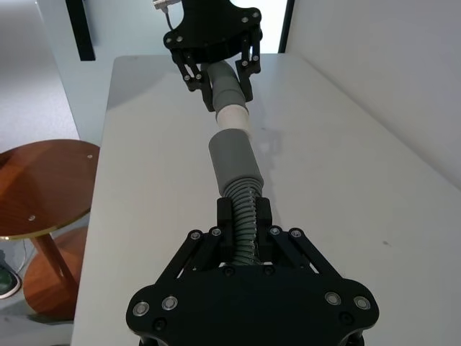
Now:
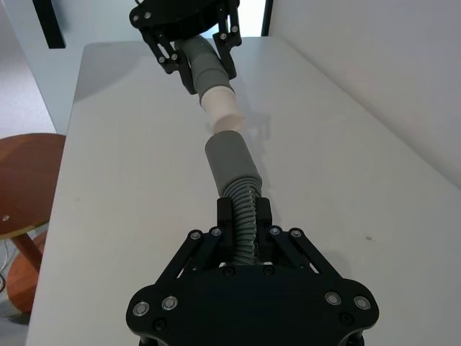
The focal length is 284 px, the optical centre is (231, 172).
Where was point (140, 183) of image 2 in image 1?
[169, 186]
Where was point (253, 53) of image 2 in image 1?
[270, 70]
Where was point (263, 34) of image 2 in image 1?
[280, 51]
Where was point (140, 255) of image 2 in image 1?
[171, 251]
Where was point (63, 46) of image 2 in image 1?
[93, 59]
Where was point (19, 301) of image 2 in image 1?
[35, 302]
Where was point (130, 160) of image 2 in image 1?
[159, 165]
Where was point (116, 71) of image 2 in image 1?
[144, 83]
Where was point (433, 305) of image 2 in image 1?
[448, 310]
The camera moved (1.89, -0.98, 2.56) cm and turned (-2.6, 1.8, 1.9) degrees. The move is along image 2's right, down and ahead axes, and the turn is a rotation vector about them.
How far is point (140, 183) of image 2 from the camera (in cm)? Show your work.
Match in image 1: (169, 186)
Lens distortion: small
With the camera's turn undone = (169, 186) rotated by (2.6, -1.8, -1.9) degrees = (160, 175)
Shift in x = 160 − 140 = 20 px
Pixels from centre = 160 − 231 = -71 px
Depth = (focal length × move right − pixels from centre × move ahead) / shift = (284 × 1.89 − (-71) × 2.56) / 20 = (536.76 − (-181.76)) / 20 = 718.52 / 20 = 35.9 cm
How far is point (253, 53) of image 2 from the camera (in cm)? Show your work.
Match in image 1: (270, 70)
Lens distortion: small
With the camera's turn undone = (270, 70) rotated by (2.6, -1.8, -1.9) degrees = (258, 54)
Shift in x = 258 − 253 = 5 px, too small to triangulate
Depth ≈ 71.2 cm
